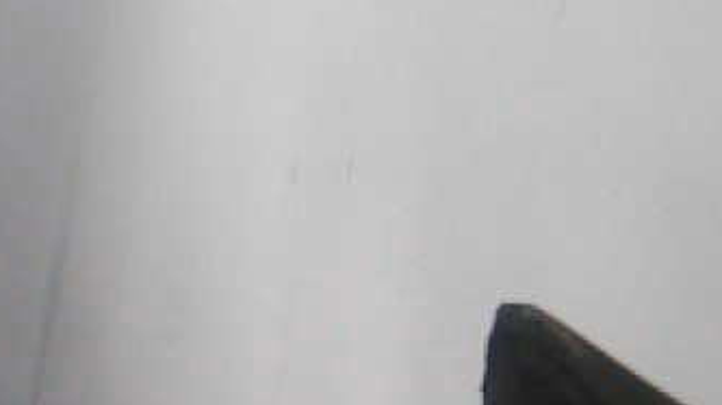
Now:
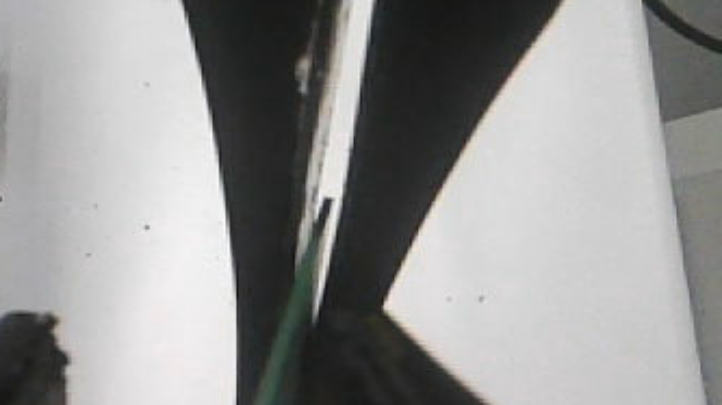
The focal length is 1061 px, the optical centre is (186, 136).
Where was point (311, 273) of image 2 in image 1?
moved
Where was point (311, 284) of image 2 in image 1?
moved
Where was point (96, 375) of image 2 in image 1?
[185, 48]
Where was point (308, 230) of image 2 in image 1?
moved
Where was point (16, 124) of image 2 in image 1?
out of view
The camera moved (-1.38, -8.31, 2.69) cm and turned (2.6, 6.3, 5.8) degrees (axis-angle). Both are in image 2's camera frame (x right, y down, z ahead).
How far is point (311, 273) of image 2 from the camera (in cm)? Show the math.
Match in image 1: it moved, so can't triangulate
Depth by eye ≈ 14.4 cm
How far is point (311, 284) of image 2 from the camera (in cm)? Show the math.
Match in image 1: it moved, so can't triangulate
Depth by eye ≈ 14.4 cm
